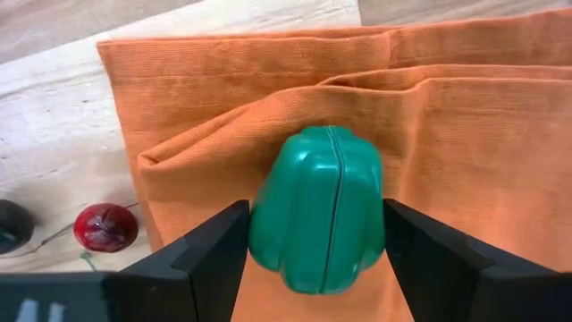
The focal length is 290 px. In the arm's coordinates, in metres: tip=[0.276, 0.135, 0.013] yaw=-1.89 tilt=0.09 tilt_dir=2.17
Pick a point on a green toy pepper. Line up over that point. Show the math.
Green toy pepper: pixel (318, 210)
Where the gripper would land: (319, 210)
Gap right in the picture ≈ -0.001 m
Gap up in the picture ≈ 0.015 m
Picture right, in the arm's axes = (cos(yaw), sin(yaw)) = (cos(-1.89), sin(-1.89)) = (-0.314, -0.949)
Picture up, in the arm's axes = (-sin(yaw), cos(yaw)) = (0.949, -0.314)
Move = gap right × picture right + gap up × picture up = -0.001 × (-0.314, -0.949) + 0.015 × (0.949, -0.314) = (0.015, -0.004) m
Target = tip + move = (0.276, 0.135) + (0.015, -0.004) = (0.291, 0.131) m
Length of the move = √(0.015² + (-0.004)²) = 0.016 m
Already lined up (within 0.02 m)? 0.016 < 0.02, so yes
